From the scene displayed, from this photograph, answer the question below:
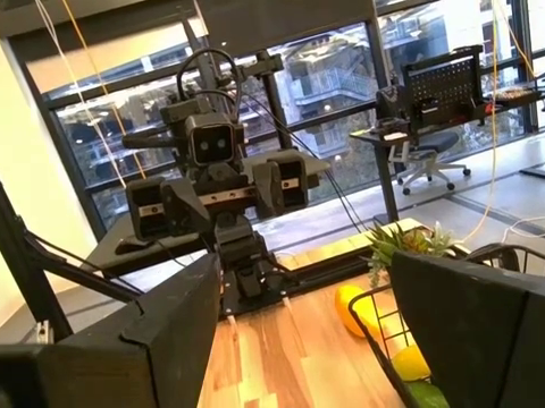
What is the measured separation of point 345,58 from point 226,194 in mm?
3510

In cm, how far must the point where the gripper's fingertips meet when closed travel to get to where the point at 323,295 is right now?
58.8

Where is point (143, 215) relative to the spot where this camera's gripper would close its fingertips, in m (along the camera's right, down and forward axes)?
(-0.146, -0.006, 0.275)

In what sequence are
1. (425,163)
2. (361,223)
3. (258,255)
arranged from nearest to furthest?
(258,255) < (361,223) < (425,163)

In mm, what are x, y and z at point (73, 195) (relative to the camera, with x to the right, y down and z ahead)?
(-1888, -81, 3465)

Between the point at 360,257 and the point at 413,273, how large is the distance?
66.9 centimetres

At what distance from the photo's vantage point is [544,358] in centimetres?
5.3

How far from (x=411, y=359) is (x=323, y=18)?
3.316 meters

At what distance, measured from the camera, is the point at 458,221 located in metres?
2.730

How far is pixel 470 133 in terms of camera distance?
3.655 metres

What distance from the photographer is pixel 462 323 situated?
0.072m

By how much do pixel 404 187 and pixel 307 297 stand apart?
311.8 cm

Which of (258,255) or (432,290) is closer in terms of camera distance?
(432,290)

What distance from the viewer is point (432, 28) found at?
358.2 cm

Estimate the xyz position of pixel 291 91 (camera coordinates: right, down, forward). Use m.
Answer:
(0.182, -1.101, 3.572)

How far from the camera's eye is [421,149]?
3.422 metres

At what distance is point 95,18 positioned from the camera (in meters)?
3.117

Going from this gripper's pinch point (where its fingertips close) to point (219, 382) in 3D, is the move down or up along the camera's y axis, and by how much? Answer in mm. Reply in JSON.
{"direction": "down", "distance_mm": 241}

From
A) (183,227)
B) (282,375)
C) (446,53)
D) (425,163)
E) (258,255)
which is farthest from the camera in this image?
(425,163)

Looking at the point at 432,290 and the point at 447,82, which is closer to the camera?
the point at 432,290

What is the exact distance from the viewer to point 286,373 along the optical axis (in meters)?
0.512

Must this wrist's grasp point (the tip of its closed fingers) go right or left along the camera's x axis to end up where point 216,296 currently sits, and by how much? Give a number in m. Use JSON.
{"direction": "left", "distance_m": 0.026}

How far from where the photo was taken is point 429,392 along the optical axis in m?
0.386

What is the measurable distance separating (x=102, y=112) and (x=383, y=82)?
2.664 meters

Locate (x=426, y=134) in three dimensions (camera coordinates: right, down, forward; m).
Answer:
(0.972, -0.442, 2.308)

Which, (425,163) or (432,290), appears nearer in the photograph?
(432,290)

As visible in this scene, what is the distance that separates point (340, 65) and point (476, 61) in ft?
5.063
